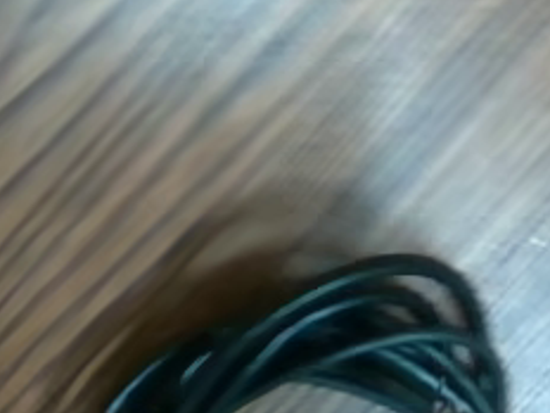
The z-distance from the camera to point 371,236 is eighteen centimetres.
The z-distance from the camera to point 145,129 is seventeen centimetres.
The z-distance from the camera to point 288,316 is seventeen centimetres.
The z-distance from the camera to point 458,51 is seventeen centimetres.
The z-distance from the camera to point 60,164 is seventeen centimetres.
